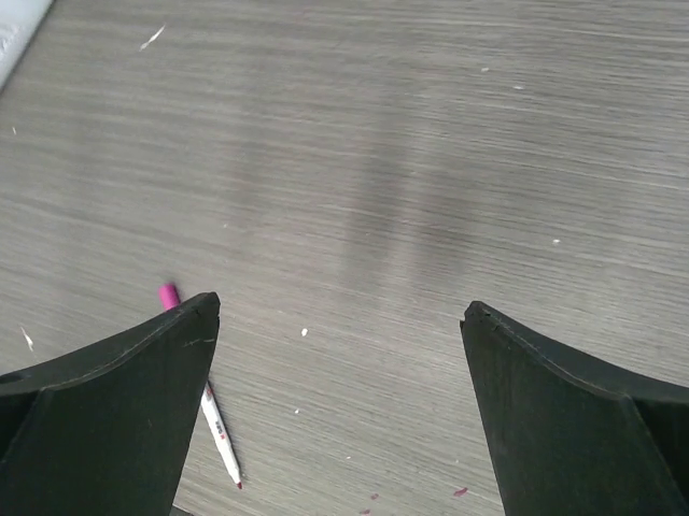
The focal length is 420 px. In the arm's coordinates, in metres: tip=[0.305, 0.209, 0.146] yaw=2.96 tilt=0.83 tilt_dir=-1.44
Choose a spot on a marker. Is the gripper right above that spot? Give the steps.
Marker: pixel (168, 295)
Going straight down, the gripper lands at: (404, 267)
Offset right in the picture ≈ -0.181 m
Offset up in the picture ≈ -0.029 m
Picture right, in the arm's axes = (cos(yaw), sin(yaw)) = (cos(2.96), sin(2.96)) = (-0.984, 0.181)
Picture up, in the arm's axes = (-sin(yaw), cos(yaw)) = (-0.181, -0.984)
Move = offset right * picture right + offset up * picture up = -0.181 * (-0.984, 0.181) + (-0.029) * (-0.181, -0.984) = (0.183, -0.004) m
Target = tip + move = (0.305, 0.209) + (0.183, -0.004) = (0.488, 0.205) m
Distance to move = sqrt(0.183^2 + (-0.004)^2) = 0.183 m
Lined up (within 0.02 m)? 0.183 >= 0.02, so no
